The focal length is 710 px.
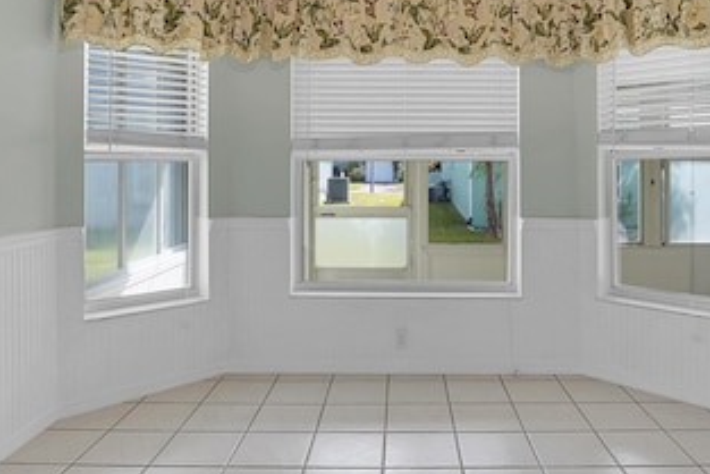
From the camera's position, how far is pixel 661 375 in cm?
363

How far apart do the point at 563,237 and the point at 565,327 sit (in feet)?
1.67

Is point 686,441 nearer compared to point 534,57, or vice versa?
point 686,441

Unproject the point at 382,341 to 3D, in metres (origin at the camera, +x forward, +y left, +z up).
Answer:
(4.12, -0.16, -0.58)

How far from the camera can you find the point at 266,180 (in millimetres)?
4036

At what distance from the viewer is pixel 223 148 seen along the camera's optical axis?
4.01 metres

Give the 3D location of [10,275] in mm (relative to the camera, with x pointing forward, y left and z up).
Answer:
(3145, 1463, -150)

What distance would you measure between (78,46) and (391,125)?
5.46ft

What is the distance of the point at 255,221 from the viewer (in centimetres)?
407

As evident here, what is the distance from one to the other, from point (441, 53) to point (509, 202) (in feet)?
3.10

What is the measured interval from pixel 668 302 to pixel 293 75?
2.36m

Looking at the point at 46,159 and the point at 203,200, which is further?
the point at 203,200

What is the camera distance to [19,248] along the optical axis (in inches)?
126

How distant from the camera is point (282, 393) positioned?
3825mm

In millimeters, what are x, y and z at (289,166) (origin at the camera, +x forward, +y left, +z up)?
(4025, 366, 409)

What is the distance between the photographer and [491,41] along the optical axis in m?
3.76

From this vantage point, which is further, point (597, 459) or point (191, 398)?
point (191, 398)

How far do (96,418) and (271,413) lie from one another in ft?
2.74

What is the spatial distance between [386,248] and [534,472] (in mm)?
1713

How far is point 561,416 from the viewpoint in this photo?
3417mm

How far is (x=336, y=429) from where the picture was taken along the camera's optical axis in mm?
3336
